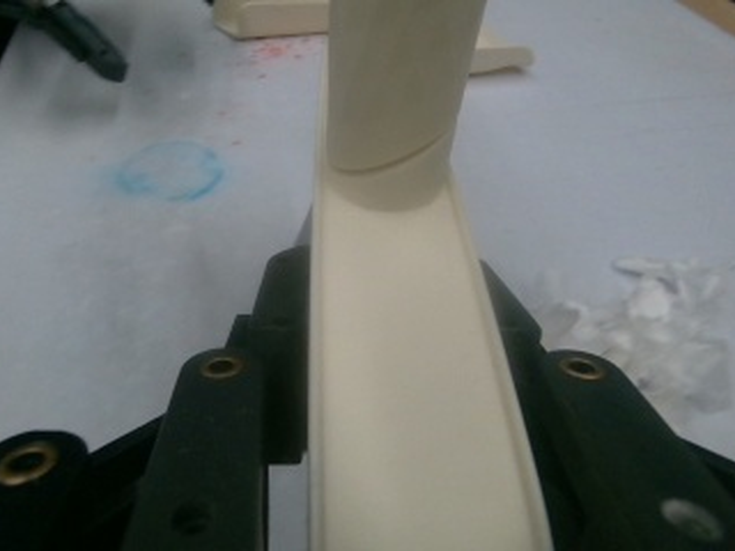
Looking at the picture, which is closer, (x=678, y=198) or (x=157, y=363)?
(x=157, y=363)

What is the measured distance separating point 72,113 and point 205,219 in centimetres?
11.7

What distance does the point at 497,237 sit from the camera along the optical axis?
218mm

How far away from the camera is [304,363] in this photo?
7.9 centimetres

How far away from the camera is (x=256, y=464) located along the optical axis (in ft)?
0.178

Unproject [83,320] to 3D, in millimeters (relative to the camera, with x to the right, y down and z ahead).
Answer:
(-102, 16, 172)

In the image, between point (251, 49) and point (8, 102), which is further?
point (251, 49)

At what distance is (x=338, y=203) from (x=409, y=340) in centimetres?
3.4

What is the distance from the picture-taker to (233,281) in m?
0.189

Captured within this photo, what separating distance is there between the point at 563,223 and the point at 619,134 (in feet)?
0.294

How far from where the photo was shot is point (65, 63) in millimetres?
288

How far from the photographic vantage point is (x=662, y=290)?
0.675ft

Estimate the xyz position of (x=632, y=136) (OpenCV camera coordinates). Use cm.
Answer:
(14.2, -7.5, 27.8)

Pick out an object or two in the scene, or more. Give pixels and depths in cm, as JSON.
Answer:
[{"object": "scraps", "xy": [662, 322], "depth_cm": 19.5}]

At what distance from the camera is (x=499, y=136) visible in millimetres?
269

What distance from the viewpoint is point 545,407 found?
7.1 centimetres

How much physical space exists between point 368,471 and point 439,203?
5.5cm

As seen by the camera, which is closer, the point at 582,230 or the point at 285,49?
the point at 582,230
